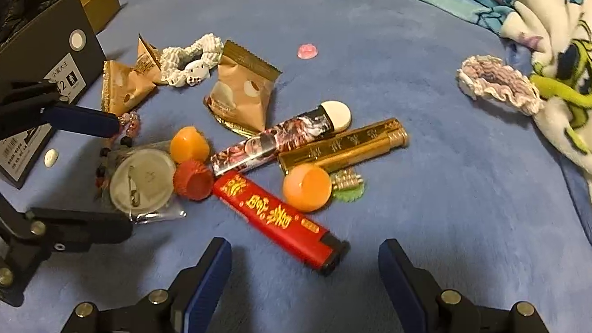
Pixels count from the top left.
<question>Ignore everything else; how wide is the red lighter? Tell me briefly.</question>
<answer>To grasp the red lighter, the gripper must open about 0.7 in.</answer>
